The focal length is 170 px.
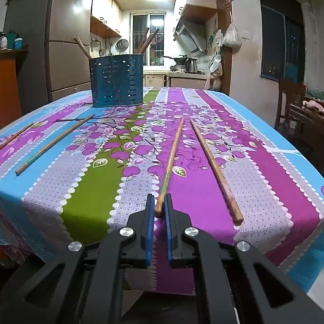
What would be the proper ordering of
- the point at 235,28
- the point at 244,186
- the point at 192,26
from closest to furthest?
the point at 244,186 < the point at 235,28 < the point at 192,26

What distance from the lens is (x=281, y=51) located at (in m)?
1.219

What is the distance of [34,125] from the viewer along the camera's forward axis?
32.6 centimetres

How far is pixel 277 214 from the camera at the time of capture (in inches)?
4.67

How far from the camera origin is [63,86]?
918 millimetres

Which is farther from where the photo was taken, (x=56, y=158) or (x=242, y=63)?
(x=242, y=63)

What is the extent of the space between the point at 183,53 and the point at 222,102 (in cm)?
329.2

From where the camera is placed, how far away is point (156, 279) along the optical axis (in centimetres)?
13.2

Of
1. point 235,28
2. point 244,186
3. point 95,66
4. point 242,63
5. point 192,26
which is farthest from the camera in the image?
point 192,26

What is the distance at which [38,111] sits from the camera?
1.503 feet

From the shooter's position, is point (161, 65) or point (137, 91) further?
point (161, 65)

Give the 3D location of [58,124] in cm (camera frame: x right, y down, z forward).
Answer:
(-23.3, -8.5, 31.5)

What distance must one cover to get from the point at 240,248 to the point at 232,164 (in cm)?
14.0

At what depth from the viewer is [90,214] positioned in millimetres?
121

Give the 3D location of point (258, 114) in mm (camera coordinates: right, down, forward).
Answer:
(1073, -526, 1571)

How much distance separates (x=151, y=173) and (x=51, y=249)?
0.510 ft

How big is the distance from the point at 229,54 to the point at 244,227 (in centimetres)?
168.6

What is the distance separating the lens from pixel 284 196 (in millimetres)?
137

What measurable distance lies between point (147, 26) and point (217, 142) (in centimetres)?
389.8

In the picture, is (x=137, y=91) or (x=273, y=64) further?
(x=273, y=64)

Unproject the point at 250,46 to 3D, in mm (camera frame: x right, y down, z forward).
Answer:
(898, -1150, 1184)

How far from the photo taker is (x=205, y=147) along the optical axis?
0.215 meters

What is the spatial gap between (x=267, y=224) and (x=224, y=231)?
0.134 feet
